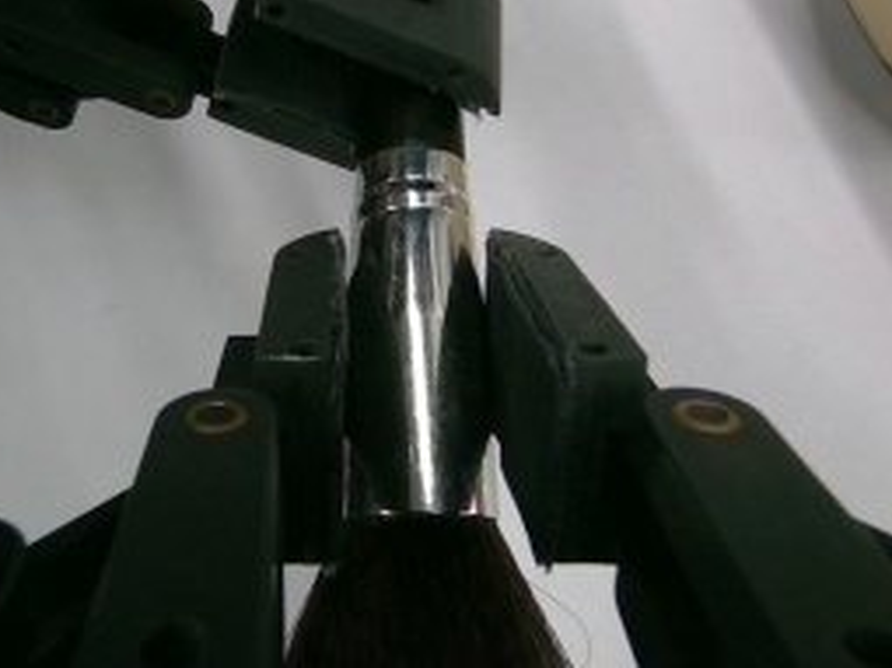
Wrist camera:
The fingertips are 94mm off the tabletop.
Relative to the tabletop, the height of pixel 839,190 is 0mm.
